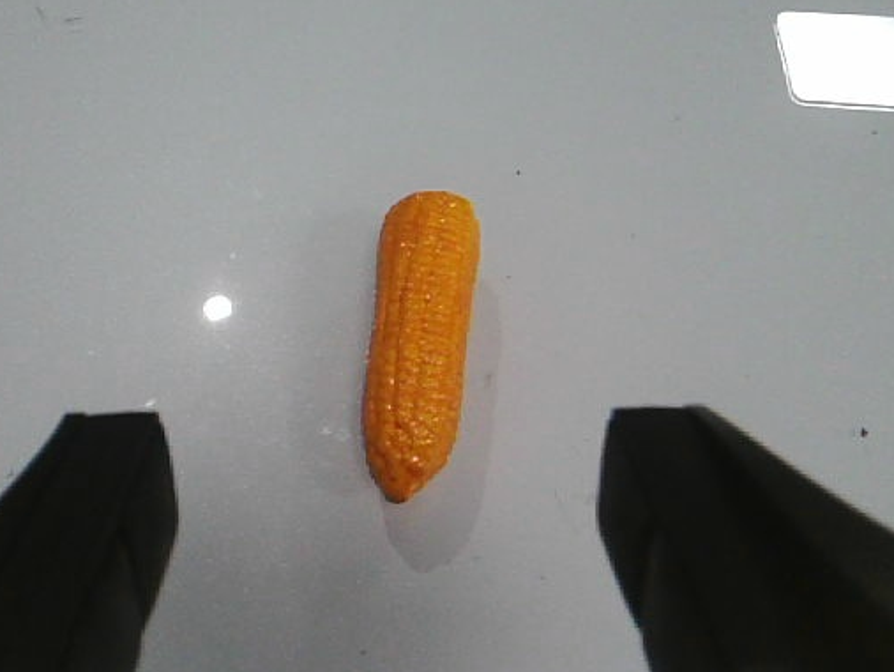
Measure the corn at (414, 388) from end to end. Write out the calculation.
Real span: about 12.9 cm
Endpoints: (404, 498), (434, 192)
Span in the image = sqrt((434 - 404)^2 + (498 - 192)^2) = 307 px
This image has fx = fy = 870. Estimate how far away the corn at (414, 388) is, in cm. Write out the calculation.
Distance = focal length * real span / span in the image = 870 * 12.9 / 307 = 36.6 cm
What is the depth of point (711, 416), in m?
0.104
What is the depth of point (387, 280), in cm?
35.7
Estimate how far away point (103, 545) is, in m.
0.086
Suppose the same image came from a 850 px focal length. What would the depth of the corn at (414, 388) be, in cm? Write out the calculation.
Distance = focal length * real span / span in the image = 850 * 12.9 / 307 = 35.7 cm
